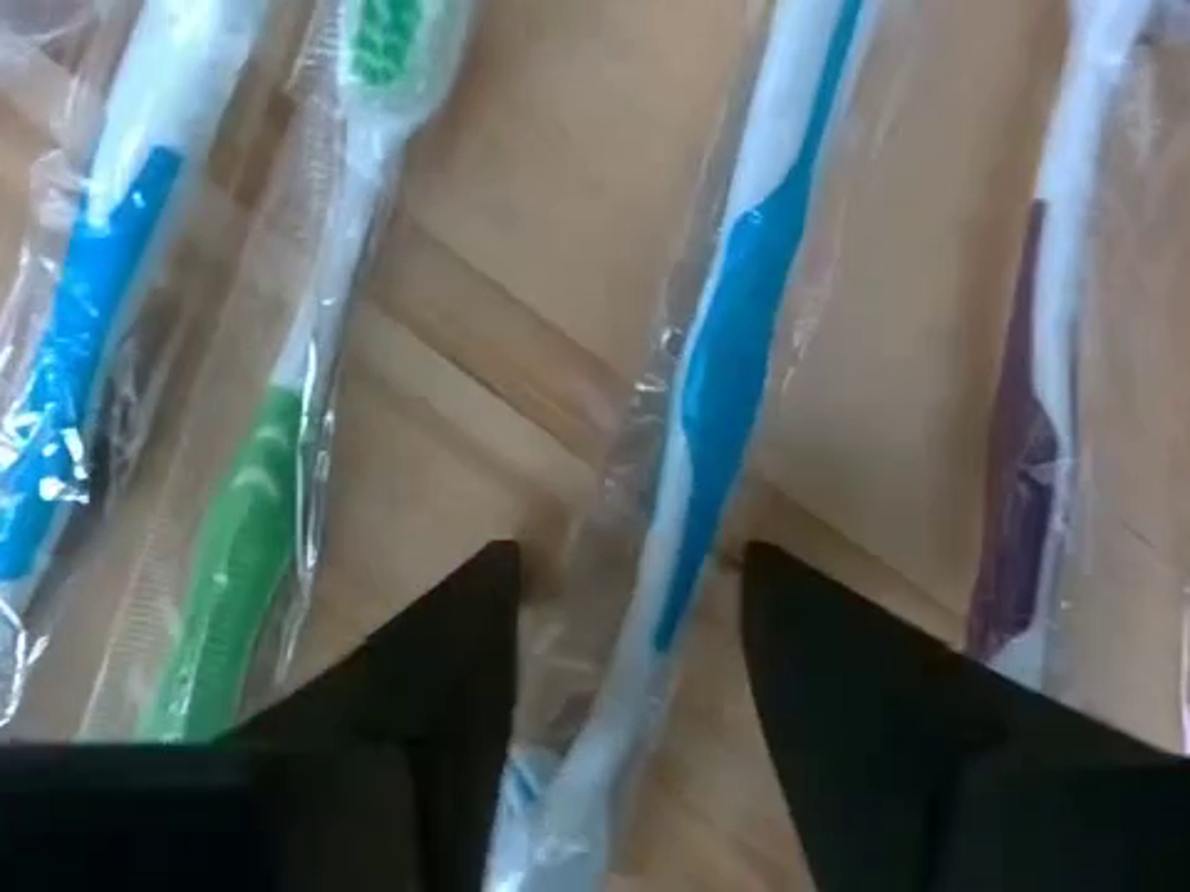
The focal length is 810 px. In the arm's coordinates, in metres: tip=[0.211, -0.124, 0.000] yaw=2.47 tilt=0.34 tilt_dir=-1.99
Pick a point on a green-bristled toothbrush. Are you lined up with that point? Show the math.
Green-bristled toothbrush: pixel (402, 45)
Spot straight below the gripper: (645, 593)
Offset right in the image ≈ -0.030 m
Offset up in the image ≈ 0.070 m
Image right, in the arm's axes = (cos(yaw), sin(yaw)) = (cos(2.47), sin(2.47)) = (-0.783, 0.622)
Image up, in the arm's axes = (-sin(yaw), cos(yaw)) = (-0.622, -0.783)
Move = offset right × image right + offset up × image up = -0.030 × (-0.783, 0.622) + 0.070 × (-0.622, -0.783) = (-0.020, -0.073) m
Target = tip + move = (0.211, -0.124) + (-0.020, -0.073) = (0.191, -0.197) m
Distance to move = √((-0.020)² + (-0.073)²) = 0.076 m
Lined up (within 0.02 m)? 0.076 ≥ 0.02, so no
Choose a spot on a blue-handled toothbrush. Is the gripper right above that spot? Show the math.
Blue-handled toothbrush: pixel (782, 135)
Spot straight below the gripper: (645, 593)
Offset right in the image ≈ 0.017 m
Offset up in the image ≈ 0.059 m
Image right, in the arm's axes = (cos(yaw), sin(yaw)) = (cos(2.47), sin(2.47)) = (-0.783, 0.622)
Image up, in the arm's axes = (-sin(yaw), cos(yaw)) = (-0.622, -0.783)
Move = offset right × image right + offset up × image up = 0.017 × (-0.783, 0.622) + 0.059 × (-0.622, -0.783) = (-0.050, -0.036) m
Target = tip + move = (0.211, -0.124) + (-0.050, -0.036) = (0.161, -0.160) m
Distance to move = √((-0.050)² + (-0.036)²) = 0.062 m
Lined up (within 0.02 m)? 0.062 ≥ 0.02, so no
